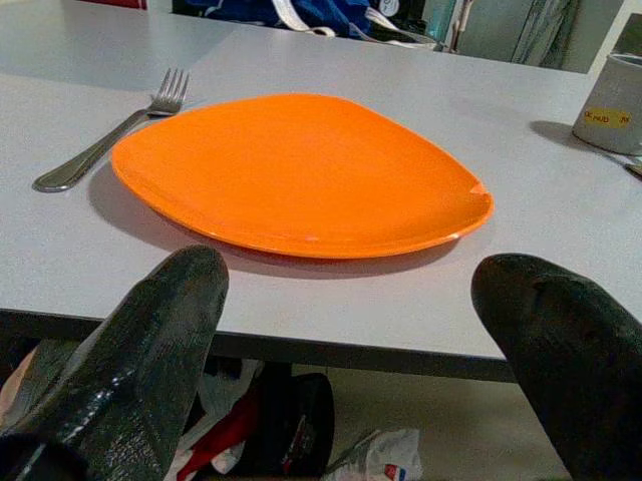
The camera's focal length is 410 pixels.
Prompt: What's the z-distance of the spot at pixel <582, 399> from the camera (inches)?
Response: 2.7

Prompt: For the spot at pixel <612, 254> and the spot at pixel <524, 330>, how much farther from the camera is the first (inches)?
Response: 6.6

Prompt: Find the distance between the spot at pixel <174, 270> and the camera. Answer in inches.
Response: 3.1

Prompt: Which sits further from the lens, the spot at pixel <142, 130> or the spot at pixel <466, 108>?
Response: spot at pixel <466, 108>

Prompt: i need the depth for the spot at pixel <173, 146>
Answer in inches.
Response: 10.6

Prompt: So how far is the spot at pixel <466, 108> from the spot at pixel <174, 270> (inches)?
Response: 18.3

